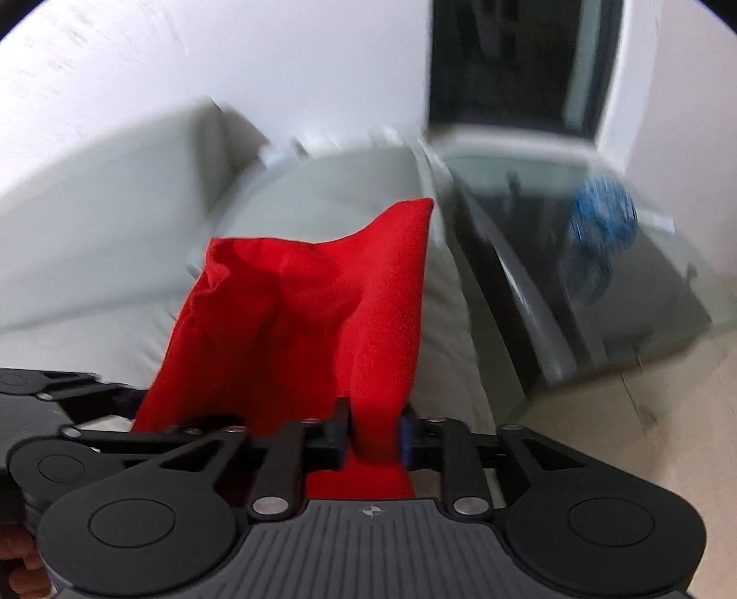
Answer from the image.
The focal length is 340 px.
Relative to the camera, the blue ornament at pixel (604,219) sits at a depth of 35.5 cm.
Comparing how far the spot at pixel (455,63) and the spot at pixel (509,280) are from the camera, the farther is the spot at pixel (455,63).
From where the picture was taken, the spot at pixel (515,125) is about 67.6 cm away.
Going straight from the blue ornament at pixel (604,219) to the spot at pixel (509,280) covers 16.2 cm.
